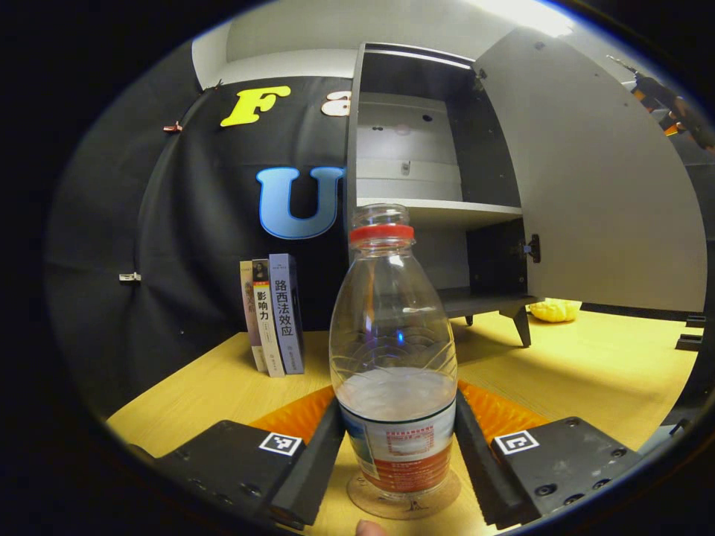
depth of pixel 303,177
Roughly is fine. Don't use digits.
Thirty-two inches.
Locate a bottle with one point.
393,357
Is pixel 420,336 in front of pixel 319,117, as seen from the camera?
Yes.
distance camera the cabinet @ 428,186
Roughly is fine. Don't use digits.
Twenty-six inches.
